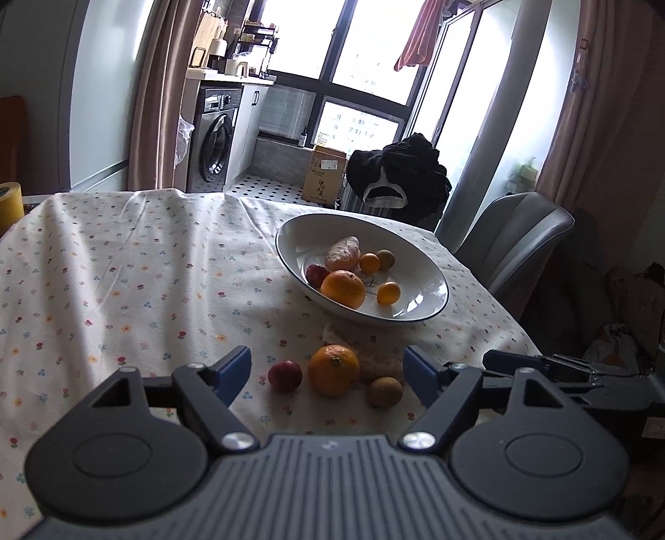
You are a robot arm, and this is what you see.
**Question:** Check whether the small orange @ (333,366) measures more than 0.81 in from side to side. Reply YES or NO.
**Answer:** YES

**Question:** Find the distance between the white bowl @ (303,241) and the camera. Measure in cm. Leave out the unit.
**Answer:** 36.7

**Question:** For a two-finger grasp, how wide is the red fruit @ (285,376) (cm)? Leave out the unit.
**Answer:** 2.5

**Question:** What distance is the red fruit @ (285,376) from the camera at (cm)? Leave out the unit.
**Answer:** 20.8

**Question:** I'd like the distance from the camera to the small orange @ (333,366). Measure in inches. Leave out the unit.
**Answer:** 8.5

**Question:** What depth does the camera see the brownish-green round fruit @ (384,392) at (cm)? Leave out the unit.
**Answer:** 22.2

